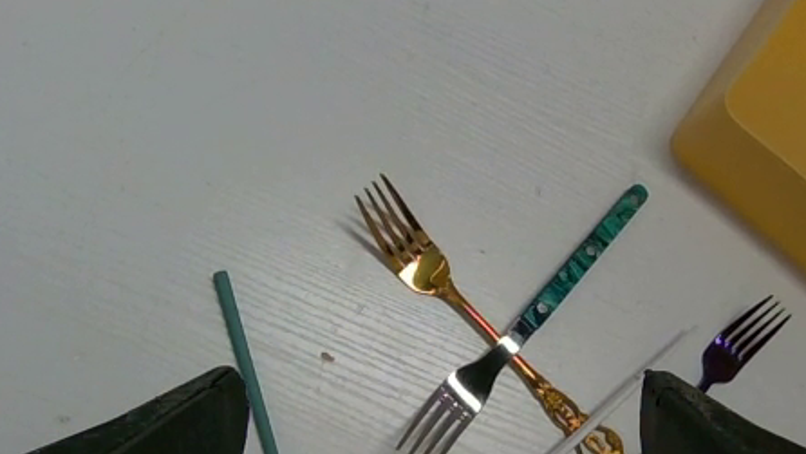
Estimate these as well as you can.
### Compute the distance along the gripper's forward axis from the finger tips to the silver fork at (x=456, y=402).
About 11.1 cm.

